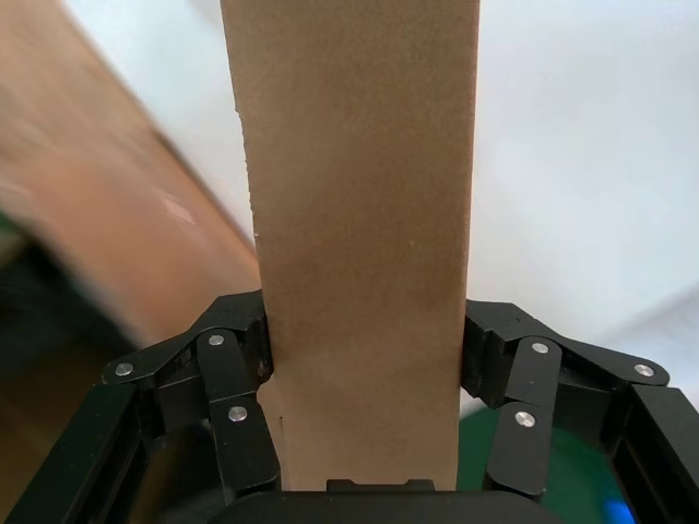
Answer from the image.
Operator: How far into the scene is point (552, 90), counting from the camera, in m?
Robot: 0.360
Operator: Measured from the camera, is point (549, 130) farther than point (8, 372)?
Robot: no
Operator: Say which is more distant from the camera: point (671, 121) or point (19, 441).
Robot: point (19, 441)
Operator: Where along the depth axis is point (504, 189), counting from the camera, in m?
Robot: 0.388
Operator: What distance is point (637, 178) from the camera at, in m?
Robot: 0.380
Operator: How long would a straight line from point (8, 372) to point (504, 189) be, in m?
Robot: 0.521
